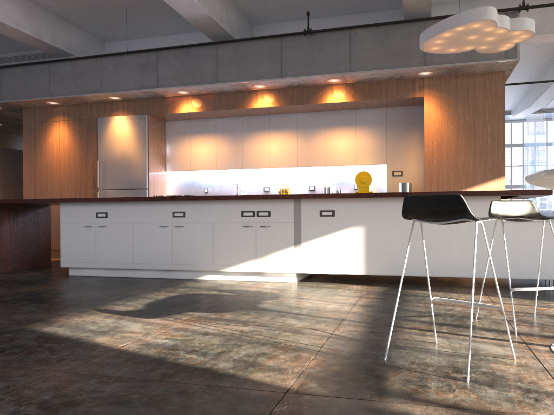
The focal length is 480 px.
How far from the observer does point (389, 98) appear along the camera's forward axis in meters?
7.01

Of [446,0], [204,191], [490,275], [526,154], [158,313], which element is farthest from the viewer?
[526,154]

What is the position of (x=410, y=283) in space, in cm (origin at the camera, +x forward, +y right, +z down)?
(508, 120, 70)

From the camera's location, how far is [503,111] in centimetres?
661

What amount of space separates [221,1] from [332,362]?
604 cm

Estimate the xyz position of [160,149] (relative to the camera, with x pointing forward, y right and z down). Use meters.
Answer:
(8.38, -2.40, -1.19)

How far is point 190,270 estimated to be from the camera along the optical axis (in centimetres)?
558

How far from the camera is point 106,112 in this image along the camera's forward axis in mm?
8225

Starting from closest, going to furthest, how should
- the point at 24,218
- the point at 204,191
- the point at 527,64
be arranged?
the point at 24,218 < the point at 204,191 < the point at 527,64

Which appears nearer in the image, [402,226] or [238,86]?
[402,226]

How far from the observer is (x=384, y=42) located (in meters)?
6.54

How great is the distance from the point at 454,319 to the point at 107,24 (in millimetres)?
7496

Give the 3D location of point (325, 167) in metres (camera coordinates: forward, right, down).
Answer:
(8.05, 0.48, -0.85)

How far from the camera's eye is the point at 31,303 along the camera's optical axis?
4033 millimetres

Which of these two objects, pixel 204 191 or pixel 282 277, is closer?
pixel 282 277

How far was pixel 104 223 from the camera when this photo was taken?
5807 millimetres

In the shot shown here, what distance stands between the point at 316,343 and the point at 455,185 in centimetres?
472

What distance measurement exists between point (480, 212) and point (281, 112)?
4142 mm

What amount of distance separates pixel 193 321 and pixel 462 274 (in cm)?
277

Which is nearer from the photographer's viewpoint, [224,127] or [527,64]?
[224,127]

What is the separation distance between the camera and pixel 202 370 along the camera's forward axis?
7.42ft

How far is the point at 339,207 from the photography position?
16.6 ft

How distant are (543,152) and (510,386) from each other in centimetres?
1469
